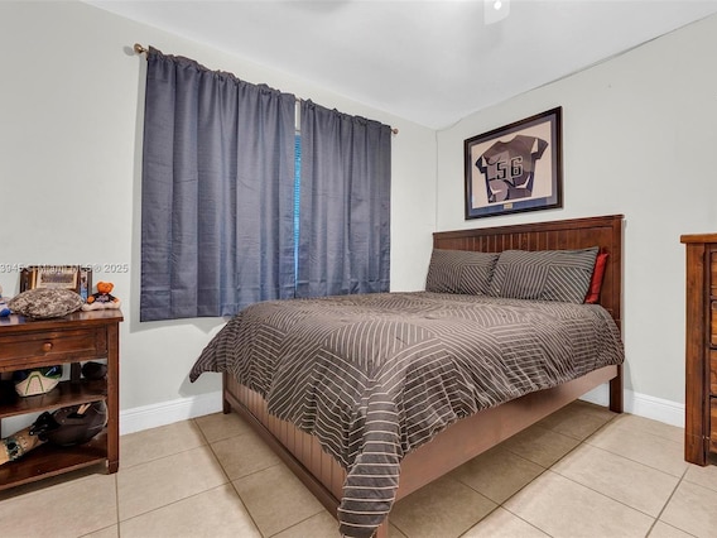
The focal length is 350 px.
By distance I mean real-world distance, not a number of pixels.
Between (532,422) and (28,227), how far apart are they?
259cm

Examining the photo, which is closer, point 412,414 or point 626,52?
point 412,414

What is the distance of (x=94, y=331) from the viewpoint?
5.18 feet

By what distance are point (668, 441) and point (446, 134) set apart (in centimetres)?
293

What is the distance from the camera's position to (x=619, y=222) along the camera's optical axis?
2240 millimetres

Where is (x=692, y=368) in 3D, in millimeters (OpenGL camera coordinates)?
(1569, -465, -1596)

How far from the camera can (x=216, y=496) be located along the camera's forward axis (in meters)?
1.44

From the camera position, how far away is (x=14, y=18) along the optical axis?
5.83 ft

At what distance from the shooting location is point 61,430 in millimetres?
1626

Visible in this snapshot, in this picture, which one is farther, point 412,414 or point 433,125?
point 433,125

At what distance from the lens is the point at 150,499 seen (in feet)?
4.70

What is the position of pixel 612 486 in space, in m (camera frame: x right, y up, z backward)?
(1.08, -0.92, -1.45)

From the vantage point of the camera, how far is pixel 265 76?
99.2 inches

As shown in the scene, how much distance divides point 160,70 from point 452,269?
2390mm

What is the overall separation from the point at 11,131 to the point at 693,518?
3.36 meters

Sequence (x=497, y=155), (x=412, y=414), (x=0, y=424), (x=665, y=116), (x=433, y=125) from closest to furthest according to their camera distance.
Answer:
(x=412, y=414) < (x=0, y=424) < (x=665, y=116) < (x=497, y=155) < (x=433, y=125)

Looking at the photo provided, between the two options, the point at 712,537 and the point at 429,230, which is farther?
the point at 429,230

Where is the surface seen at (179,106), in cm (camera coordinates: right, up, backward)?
(-106, 96, -213)

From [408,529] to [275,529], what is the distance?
0.47m

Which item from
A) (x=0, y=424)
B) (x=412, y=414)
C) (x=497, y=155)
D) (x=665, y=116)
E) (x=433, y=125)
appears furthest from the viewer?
(x=433, y=125)

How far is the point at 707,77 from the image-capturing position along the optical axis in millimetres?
1932

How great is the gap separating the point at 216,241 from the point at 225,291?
12.6 inches

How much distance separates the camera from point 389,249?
123 inches
